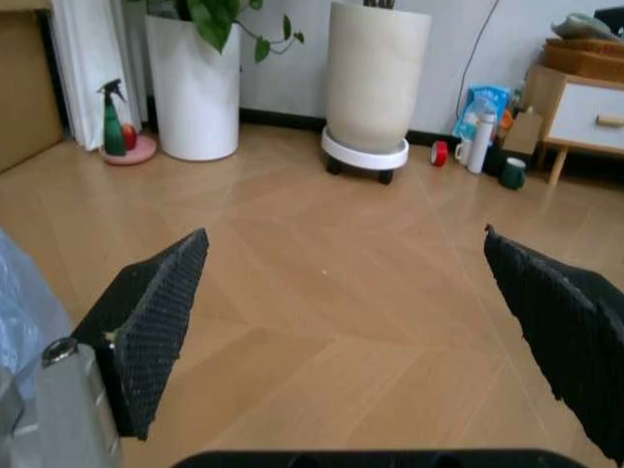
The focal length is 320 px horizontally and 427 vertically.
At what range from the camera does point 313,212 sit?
1162 mm

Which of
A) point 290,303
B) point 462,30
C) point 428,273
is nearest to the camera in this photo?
point 290,303

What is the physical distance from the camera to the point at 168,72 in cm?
124.3

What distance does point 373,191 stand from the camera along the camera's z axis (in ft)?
4.386

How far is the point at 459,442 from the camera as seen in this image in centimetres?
59.5

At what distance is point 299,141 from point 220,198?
0.625 metres

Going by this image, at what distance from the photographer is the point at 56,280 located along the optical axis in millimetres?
798

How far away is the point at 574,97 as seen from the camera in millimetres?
1395

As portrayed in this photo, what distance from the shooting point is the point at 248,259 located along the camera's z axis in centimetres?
93.7

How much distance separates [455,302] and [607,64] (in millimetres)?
1192

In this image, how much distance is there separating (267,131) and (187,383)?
50.35 inches

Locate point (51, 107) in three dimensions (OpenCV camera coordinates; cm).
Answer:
(-107.1, -39.2, 130.6)

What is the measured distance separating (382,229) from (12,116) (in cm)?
136.6

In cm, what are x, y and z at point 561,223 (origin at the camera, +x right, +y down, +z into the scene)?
(100.9, -3.2, 128.8)

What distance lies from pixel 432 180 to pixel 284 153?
69.1 cm

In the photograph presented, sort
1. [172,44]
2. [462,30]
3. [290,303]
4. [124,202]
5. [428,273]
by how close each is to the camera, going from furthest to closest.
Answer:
[462,30]
[172,44]
[124,202]
[428,273]
[290,303]

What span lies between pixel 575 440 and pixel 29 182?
1.650 meters

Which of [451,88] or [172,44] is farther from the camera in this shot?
[451,88]

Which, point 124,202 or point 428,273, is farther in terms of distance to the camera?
point 124,202

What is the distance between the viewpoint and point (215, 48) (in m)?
1.162

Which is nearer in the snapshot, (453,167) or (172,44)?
(172,44)

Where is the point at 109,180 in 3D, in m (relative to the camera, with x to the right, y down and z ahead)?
(-0.751, -0.148, 1.182)

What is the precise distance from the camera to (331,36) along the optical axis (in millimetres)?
1286
